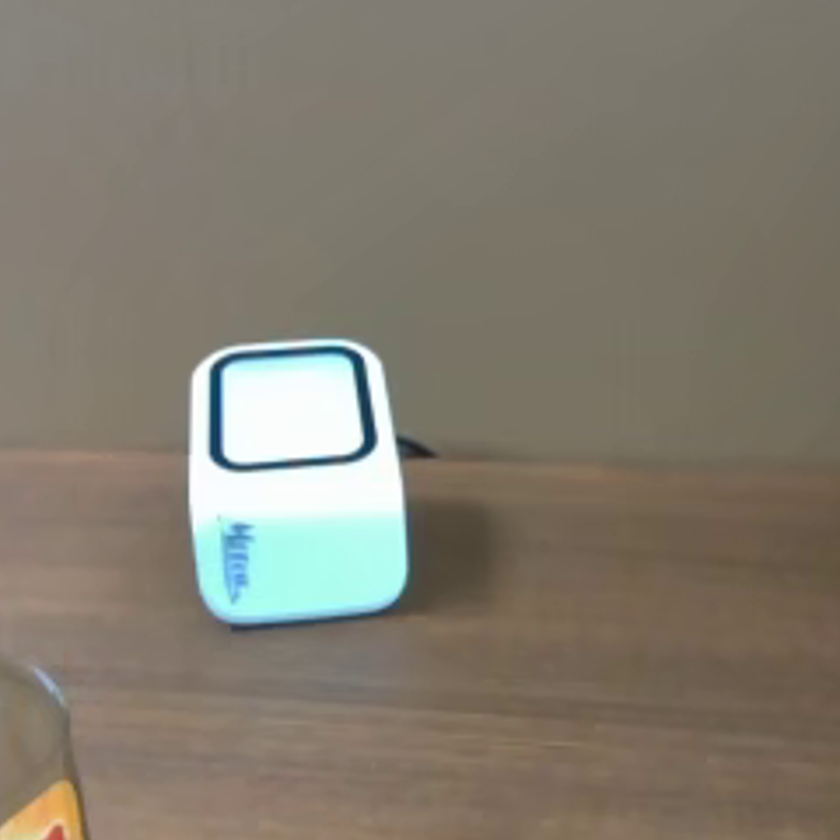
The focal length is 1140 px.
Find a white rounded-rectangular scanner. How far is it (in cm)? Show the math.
Pixel: (292, 439)
Opposite edges: (192, 490), (401, 472)
Span in pixels = sqrt((401 - 192)^2 + (490 - 472)^2) = 210 px
Physical span: about 8.8 cm
Distance from the camera = focal length * physical span / span in pixels = 1140 * 8.8 / 210 = 47.8 cm
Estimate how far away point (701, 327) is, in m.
0.60
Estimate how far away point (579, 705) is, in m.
0.43
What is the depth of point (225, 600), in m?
0.48
